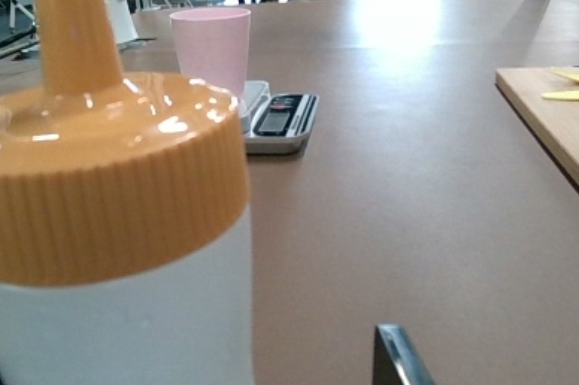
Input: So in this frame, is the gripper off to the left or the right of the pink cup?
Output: Right.
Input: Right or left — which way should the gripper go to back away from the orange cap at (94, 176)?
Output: Right.
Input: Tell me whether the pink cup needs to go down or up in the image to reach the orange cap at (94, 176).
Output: Down.
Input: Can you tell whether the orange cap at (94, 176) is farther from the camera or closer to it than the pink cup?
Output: Closer.
